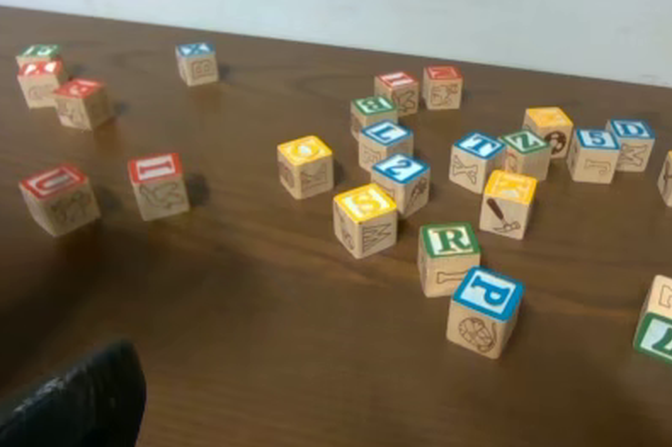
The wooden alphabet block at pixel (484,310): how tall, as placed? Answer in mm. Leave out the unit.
32
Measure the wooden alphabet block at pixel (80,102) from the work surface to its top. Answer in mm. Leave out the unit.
32
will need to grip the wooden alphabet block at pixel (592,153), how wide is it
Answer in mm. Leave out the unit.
37
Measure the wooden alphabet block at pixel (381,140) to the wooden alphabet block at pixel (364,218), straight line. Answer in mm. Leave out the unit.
92
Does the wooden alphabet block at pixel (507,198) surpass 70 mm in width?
no
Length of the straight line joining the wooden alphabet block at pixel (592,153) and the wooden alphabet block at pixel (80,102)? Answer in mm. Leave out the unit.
400
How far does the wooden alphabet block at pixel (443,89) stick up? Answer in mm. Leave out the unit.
31
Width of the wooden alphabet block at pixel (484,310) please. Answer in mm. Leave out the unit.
33
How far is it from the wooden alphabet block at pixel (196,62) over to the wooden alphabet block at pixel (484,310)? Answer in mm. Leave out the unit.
382
